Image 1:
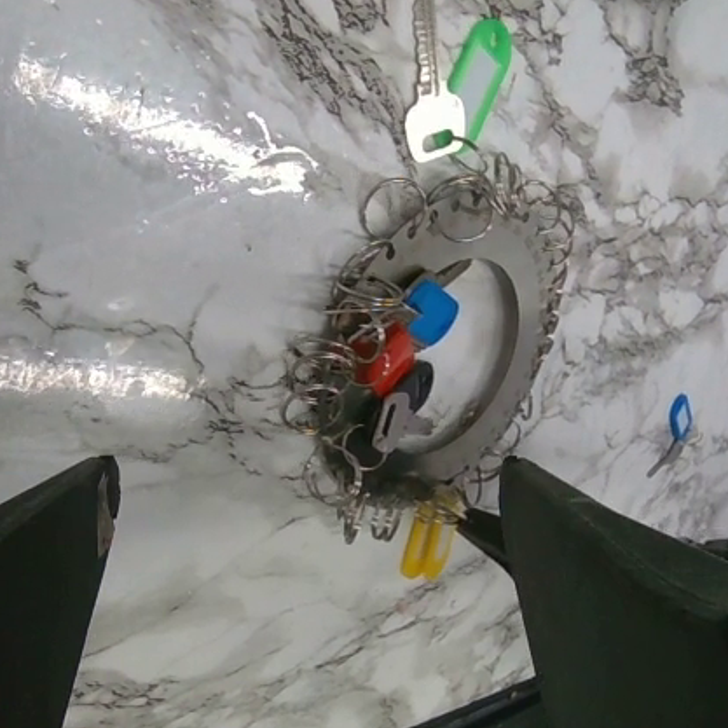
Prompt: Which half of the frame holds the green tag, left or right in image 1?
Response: right

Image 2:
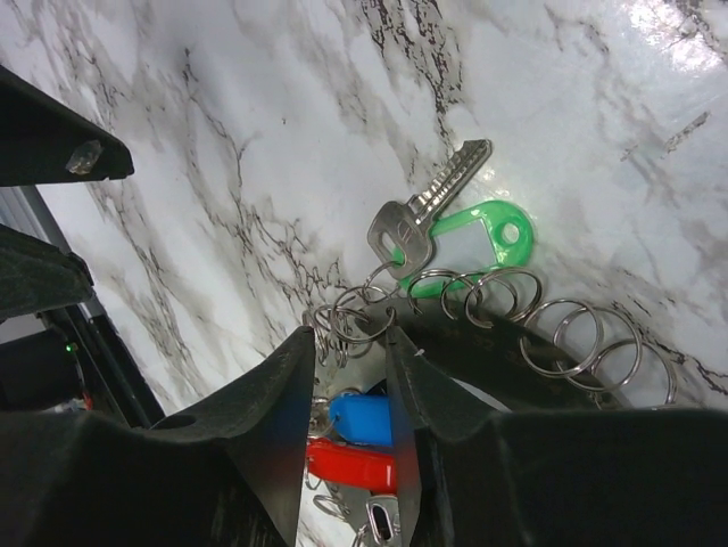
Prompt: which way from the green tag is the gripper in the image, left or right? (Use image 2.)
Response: left

